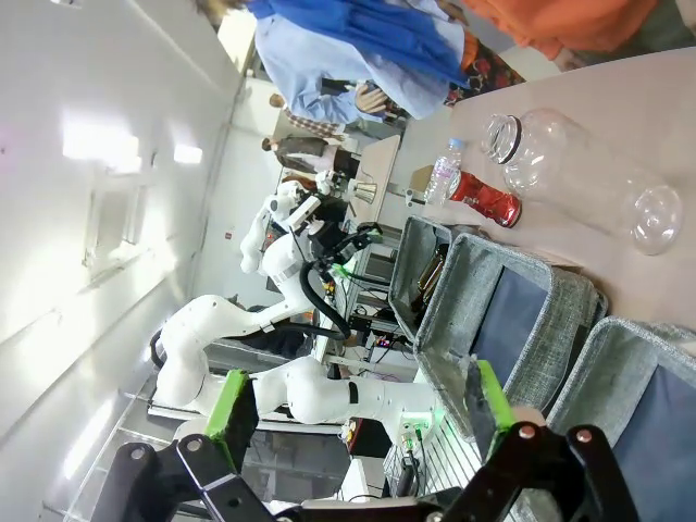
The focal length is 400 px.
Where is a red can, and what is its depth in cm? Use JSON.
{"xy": [501, 207], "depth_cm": 61.0}
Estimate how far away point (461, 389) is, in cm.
55.6
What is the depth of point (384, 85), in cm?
100.2
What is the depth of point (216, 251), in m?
5.147
